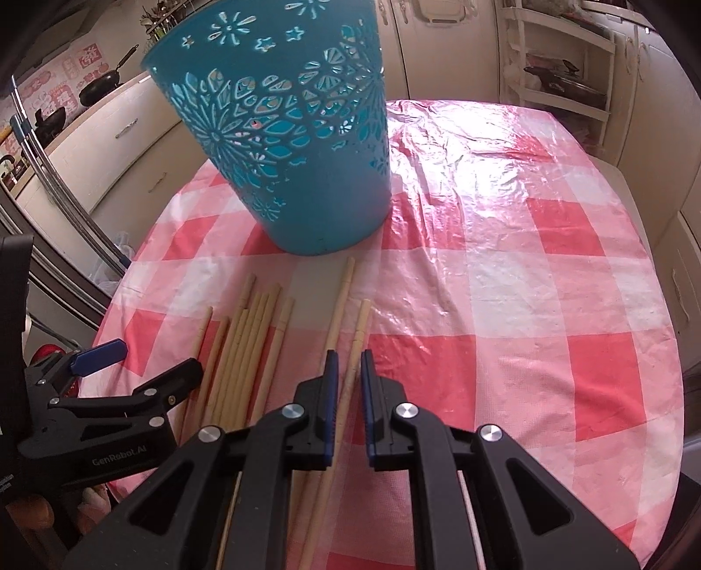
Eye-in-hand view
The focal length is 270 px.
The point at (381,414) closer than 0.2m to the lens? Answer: yep
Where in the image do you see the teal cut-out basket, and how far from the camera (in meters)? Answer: (298,153), 0.11m
